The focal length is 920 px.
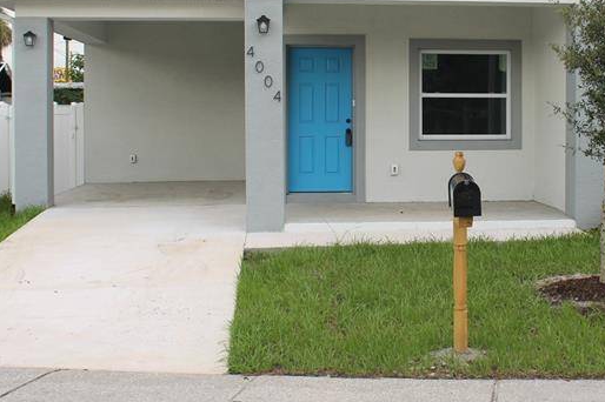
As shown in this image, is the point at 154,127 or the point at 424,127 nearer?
the point at 424,127

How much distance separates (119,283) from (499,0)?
5221 millimetres

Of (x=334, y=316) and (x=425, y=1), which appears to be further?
(x=425, y=1)

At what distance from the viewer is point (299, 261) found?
31.2 feet

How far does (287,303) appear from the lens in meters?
8.04

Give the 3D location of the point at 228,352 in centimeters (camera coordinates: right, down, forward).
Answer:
(-54, 112, 709)

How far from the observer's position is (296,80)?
1319 centimetres

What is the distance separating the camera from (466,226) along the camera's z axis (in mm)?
6468

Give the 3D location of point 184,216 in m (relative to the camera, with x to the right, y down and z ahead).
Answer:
(-1.49, 0.19, 12.04)

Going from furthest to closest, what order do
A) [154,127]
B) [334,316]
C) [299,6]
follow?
1. [154,127]
2. [299,6]
3. [334,316]

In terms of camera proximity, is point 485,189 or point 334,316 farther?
point 485,189

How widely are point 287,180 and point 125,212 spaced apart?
233 centimetres

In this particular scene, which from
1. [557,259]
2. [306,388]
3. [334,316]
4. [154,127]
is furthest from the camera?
[154,127]

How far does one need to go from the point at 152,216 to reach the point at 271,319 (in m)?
4.86

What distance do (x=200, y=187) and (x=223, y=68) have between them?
2.27 metres

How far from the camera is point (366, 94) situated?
12.8m

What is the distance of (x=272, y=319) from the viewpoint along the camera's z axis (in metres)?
7.62

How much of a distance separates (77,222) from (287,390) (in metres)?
6.16

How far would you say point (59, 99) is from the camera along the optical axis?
1090 inches

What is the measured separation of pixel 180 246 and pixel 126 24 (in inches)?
272

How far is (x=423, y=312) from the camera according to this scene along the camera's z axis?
7.51 metres

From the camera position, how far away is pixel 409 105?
42.0 feet

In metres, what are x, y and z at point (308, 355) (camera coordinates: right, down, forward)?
(0.05, 1.10, 6.74)
